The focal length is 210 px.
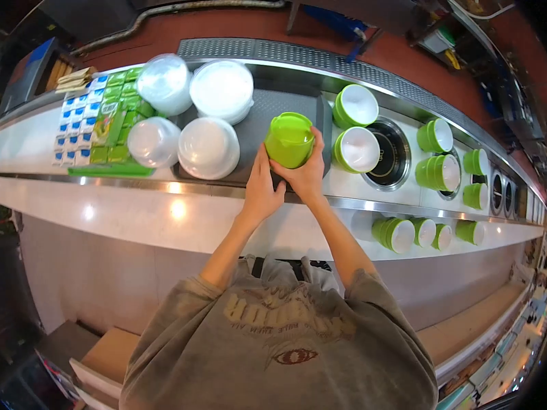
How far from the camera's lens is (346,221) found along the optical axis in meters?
0.724

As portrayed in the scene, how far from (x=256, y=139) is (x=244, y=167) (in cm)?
8.2

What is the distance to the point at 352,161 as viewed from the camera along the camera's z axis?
0.509 m

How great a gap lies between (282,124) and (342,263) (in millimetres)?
308

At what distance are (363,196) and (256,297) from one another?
16.56 inches

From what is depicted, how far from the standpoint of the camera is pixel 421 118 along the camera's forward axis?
1.908 feet

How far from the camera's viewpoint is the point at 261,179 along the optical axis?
1.371 ft

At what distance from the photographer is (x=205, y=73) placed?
15.01 inches

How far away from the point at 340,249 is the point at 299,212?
0.306 metres

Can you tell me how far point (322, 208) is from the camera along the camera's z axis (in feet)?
1.427

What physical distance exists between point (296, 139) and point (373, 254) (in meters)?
0.624

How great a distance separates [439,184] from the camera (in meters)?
0.501

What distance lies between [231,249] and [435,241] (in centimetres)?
81.8

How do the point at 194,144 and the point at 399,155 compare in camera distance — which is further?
the point at 399,155

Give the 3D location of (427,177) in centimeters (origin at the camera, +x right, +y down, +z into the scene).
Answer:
(50.2, -8.6, 54.4)

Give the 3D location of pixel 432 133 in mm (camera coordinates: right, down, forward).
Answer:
(520, -225, 509)

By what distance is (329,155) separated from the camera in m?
0.525

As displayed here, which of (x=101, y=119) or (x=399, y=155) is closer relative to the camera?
(x=101, y=119)

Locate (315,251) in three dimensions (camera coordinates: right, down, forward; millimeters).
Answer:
(146, 162, 713)

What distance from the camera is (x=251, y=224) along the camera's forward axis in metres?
0.399
